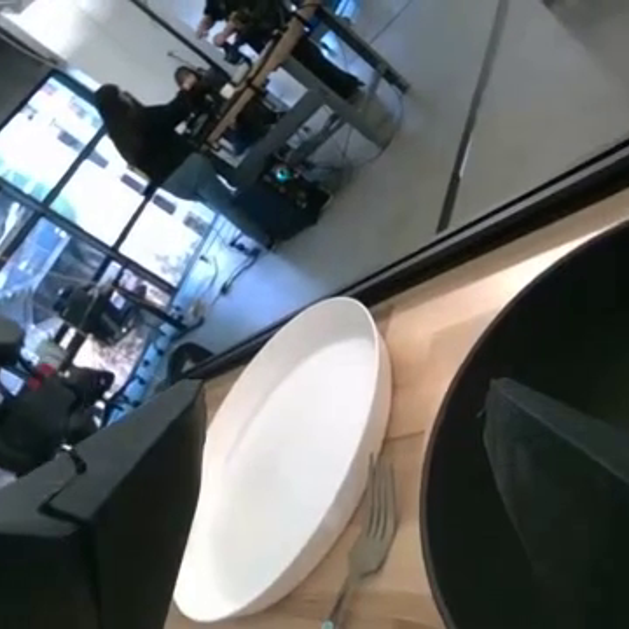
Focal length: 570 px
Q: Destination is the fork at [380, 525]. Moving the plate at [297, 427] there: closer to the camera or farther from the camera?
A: closer
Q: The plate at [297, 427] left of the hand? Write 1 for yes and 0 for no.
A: 1
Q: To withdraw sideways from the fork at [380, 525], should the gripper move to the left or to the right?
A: left
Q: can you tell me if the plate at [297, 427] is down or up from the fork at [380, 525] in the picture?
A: up
